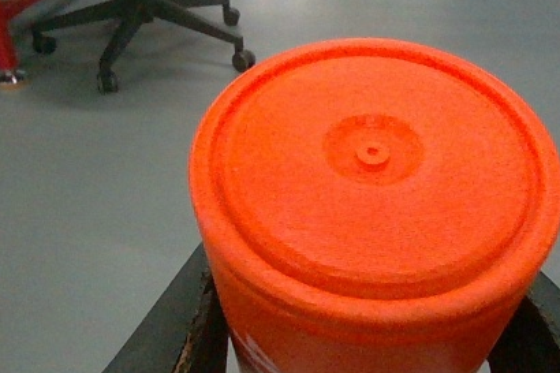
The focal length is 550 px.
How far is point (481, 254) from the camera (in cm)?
6.1
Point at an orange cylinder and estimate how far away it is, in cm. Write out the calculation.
Location: (377, 208)
Edges: (204, 245), (553, 245)
Size in the image = 553 - 204 = 349 px
Physical size ~ 4.0 cm
Depth = focal length * physical size / size in the image = 550 * 4.0 / 349 = 6.3 cm
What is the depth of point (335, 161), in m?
0.068
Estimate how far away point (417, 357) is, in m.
0.064
